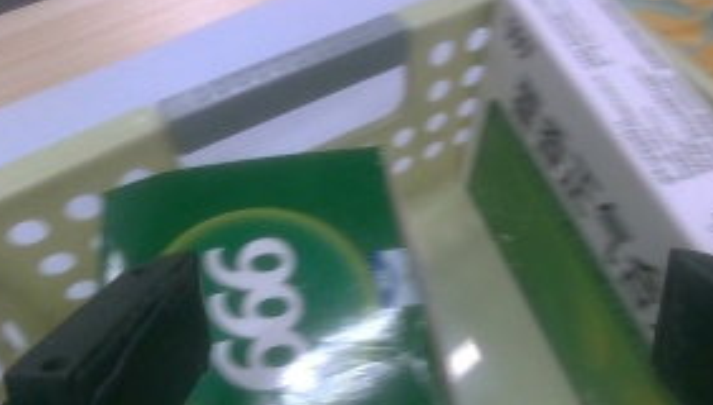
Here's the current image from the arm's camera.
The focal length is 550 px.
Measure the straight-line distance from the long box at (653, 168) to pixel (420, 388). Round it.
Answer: 7 cm
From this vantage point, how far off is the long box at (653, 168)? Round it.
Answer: 13 cm
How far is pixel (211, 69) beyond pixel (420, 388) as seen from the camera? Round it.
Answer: 17 cm
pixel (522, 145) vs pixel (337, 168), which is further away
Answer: pixel (522, 145)
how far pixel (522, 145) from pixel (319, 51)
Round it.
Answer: 7 cm
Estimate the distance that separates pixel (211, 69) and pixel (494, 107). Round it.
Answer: 16 cm
